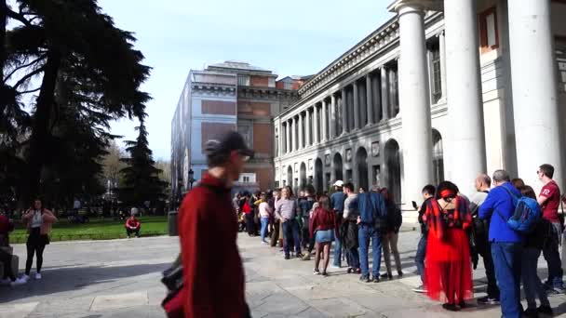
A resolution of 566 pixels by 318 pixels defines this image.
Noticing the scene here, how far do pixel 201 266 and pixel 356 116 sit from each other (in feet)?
117

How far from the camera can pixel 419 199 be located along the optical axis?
17047mm

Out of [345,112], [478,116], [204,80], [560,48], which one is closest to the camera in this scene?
[478,116]

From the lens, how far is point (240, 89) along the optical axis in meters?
57.1

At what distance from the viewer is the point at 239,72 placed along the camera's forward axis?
59.4 m

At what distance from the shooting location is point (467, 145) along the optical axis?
13812 millimetres

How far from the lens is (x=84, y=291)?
27.4ft

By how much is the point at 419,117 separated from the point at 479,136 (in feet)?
11.9

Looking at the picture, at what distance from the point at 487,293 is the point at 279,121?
5036cm

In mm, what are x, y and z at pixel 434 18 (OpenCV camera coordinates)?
(8861, -8261, 25969)

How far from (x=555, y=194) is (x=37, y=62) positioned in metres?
32.7

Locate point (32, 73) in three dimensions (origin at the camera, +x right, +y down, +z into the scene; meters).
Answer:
(-17.01, -5.78, 30.06)

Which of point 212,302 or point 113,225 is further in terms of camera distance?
point 113,225

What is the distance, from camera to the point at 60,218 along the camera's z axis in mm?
50031

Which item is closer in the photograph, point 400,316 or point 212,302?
point 212,302

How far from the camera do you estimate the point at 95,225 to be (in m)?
30.5

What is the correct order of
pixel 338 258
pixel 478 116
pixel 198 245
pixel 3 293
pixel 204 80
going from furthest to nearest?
pixel 204 80, pixel 478 116, pixel 338 258, pixel 3 293, pixel 198 245

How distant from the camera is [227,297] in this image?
96.0 inches

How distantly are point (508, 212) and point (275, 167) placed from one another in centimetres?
5275

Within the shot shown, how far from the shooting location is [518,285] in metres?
5.33

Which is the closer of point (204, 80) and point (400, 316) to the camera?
point (400, 316)

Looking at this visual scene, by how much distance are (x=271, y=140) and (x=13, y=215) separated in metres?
31.1

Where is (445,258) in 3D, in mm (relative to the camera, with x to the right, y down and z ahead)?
(2243, 1382, 6121)
